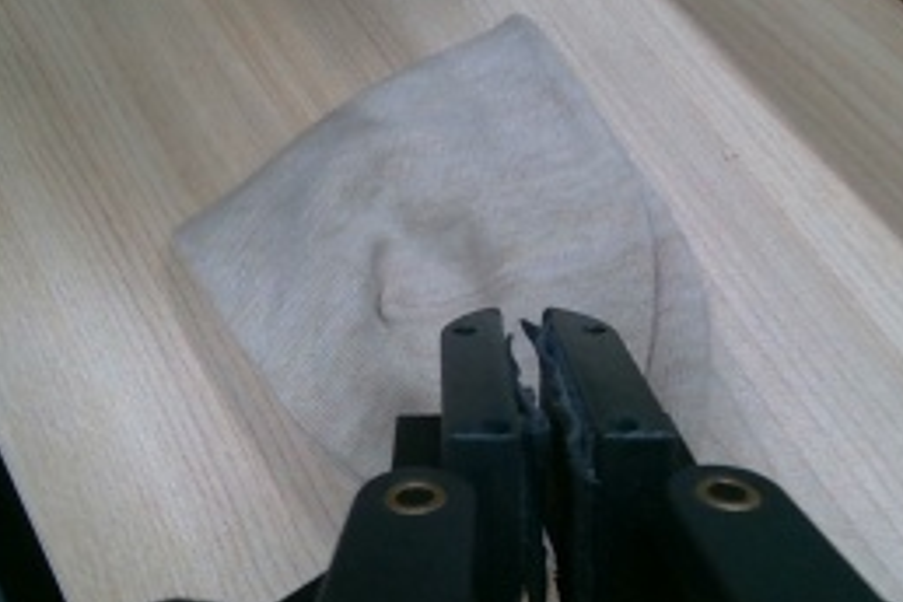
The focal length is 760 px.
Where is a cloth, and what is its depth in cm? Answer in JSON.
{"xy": [460, 201], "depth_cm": 15.8}
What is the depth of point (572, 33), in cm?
17.8
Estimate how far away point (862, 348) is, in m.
0.150
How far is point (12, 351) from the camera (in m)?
0.154
